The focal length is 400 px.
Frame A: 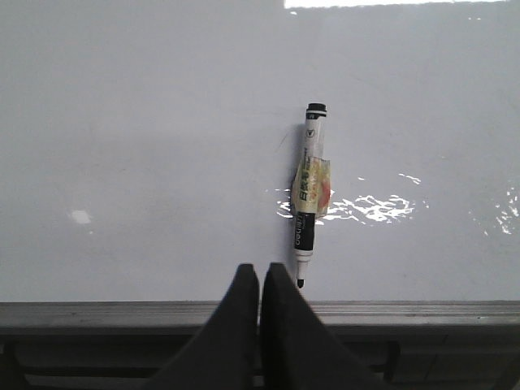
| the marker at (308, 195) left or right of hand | right |
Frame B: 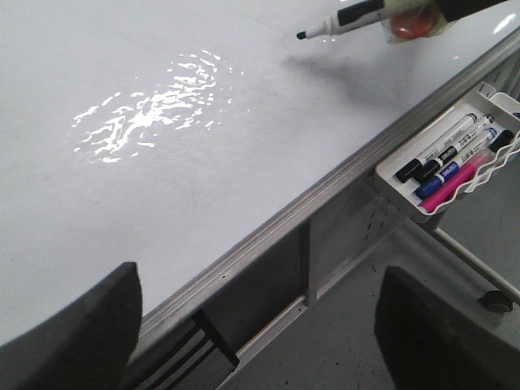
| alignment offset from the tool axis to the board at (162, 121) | left by 60 millimeters / up by 16 millimeters |
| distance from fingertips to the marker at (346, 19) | 191 millimeters |
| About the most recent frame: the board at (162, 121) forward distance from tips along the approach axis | 154 millimeters |
